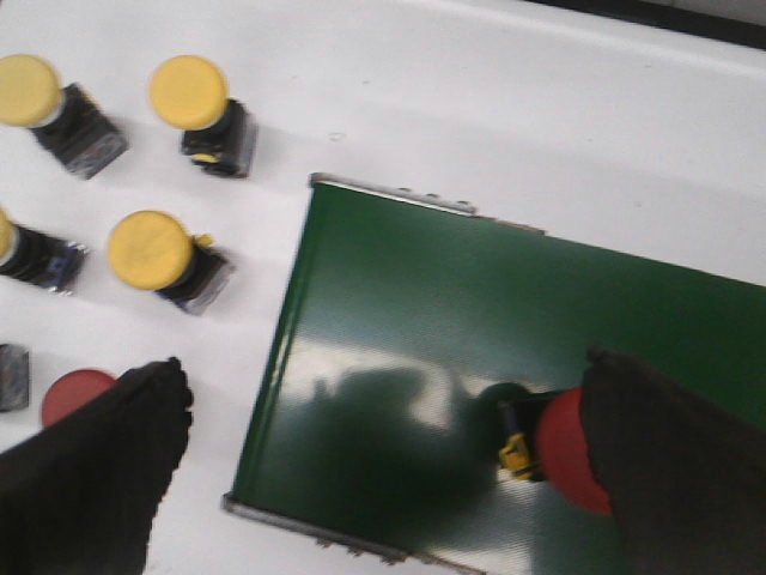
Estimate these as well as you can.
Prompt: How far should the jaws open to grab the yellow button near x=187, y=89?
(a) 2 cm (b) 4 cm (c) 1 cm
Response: (b) 4 cm

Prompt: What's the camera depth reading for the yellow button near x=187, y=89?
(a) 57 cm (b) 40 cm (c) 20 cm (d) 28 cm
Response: (d) 28 cm

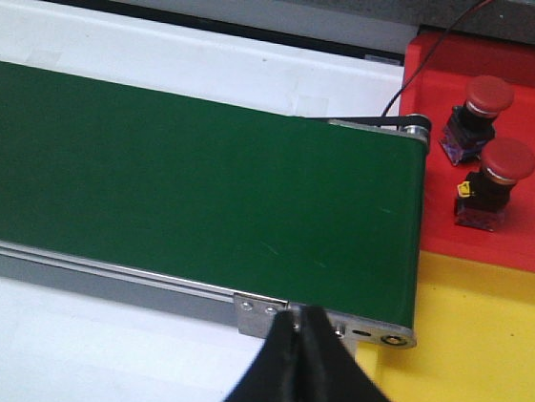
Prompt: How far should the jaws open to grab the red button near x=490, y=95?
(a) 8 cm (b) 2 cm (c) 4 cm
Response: (c) 4 cm

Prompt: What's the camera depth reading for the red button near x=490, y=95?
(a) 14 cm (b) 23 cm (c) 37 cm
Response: (c) 37 cm

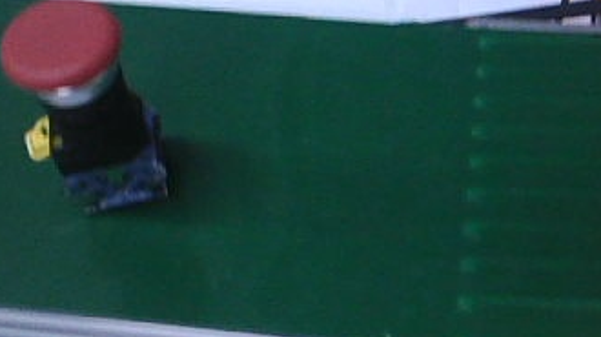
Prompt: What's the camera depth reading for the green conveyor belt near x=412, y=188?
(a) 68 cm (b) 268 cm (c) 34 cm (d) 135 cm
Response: (c) 34 cm

